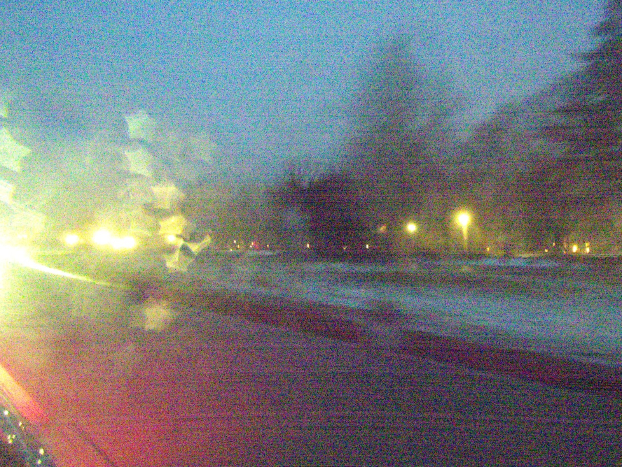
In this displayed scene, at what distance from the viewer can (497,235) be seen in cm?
5910

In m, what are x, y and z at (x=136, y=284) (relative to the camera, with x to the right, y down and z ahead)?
(-5.20, 1.47, 11.72)

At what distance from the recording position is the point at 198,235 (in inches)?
1588

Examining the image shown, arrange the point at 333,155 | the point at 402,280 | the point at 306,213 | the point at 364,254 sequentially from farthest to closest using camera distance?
the point at 306,213 > the point at 364,254 > the point at 333,155 > the point at 402,280

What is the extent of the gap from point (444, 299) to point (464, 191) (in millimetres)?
5643

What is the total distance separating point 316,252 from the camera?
45.2 m

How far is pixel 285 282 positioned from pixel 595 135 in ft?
65.9

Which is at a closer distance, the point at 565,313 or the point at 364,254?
the point at 565,313

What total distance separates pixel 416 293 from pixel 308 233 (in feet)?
111

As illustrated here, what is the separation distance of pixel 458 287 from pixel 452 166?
478 centimetres

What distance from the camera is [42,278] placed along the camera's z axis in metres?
16.0

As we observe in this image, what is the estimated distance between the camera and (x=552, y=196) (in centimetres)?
2575

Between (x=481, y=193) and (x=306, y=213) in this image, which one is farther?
(x=306, y=213)

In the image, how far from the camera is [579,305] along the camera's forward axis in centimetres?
871

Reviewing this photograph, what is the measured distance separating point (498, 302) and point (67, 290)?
12214 millimetres

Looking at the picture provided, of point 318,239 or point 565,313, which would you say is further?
point 318,239

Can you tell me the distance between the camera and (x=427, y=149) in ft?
41.7

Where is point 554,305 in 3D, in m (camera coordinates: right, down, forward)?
(5.33, 1.52, 8.35)

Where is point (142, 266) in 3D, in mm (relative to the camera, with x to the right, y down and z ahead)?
(-8766, 1656, 20456)

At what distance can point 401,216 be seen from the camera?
15.0m

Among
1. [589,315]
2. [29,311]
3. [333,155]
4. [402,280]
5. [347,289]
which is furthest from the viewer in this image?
[333,155]

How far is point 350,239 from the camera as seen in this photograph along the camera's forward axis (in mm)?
42650

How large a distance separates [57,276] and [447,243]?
31.8m
